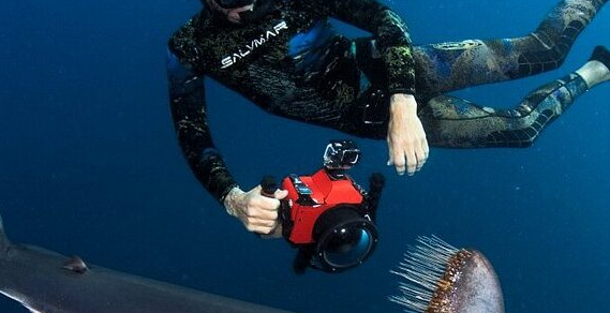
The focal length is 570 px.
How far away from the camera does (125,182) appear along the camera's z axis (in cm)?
1462

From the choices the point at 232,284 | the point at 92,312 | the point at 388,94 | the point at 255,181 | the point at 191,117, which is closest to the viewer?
the point at 92,312

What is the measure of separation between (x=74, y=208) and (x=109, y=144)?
74.6 inches

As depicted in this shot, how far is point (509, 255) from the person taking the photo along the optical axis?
13672mm

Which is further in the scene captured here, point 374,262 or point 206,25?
point 374,262

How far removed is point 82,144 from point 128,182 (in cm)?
206

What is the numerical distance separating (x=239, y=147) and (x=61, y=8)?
7.87m

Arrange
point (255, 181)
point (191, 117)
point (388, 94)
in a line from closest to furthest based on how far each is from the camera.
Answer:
point (388, 94), point (191, 117), point (255, 181)

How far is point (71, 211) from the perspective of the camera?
48.0 ft

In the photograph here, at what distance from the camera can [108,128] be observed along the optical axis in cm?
1579

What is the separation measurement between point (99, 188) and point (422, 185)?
8.31 m

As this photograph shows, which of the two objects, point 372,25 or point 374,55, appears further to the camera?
point 374,55

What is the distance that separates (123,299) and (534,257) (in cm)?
1383

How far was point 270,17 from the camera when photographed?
4475mm

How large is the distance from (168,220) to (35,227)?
3.52 metres

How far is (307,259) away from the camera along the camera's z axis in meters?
3.23

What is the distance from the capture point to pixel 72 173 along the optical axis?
15216 millimetres

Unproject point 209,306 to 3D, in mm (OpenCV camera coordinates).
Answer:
(-368, 579, 2231)

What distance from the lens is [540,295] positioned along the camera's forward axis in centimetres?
1326

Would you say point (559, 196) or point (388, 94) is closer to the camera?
point (388, 94)

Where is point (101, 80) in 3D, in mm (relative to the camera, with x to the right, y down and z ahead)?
(-5945, -2214, 17035)

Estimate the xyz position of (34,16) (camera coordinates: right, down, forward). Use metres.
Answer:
(-8.23, -4.27, 17.87)

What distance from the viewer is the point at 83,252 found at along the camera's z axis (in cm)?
1380
